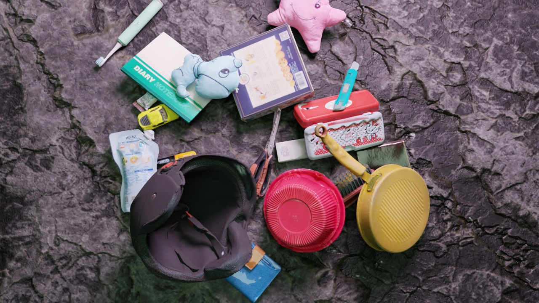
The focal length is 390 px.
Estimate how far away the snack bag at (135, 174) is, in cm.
89.5
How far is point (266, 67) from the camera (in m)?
0.902
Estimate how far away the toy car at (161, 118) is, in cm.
91.4
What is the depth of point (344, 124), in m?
0.871
